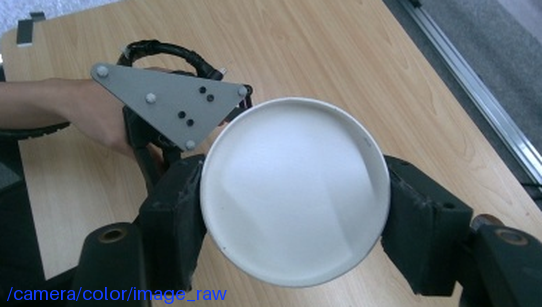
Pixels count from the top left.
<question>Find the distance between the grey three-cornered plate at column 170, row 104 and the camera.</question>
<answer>About 7.1 inches.</answer>
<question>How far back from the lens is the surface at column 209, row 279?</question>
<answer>About 13.5 inches.</answer>
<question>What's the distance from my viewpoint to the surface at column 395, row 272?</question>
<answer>About 14.3 inches.</answer>
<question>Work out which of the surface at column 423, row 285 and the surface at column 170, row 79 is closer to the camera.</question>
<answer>The surface at column 423, row 285.</answer>
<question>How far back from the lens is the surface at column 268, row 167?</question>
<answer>About 3.5 inches.</answer>
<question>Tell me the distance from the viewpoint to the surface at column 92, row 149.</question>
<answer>About 15.3 inches.</answer>
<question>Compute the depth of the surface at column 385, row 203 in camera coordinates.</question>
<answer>About 3.4 inches.</answer>
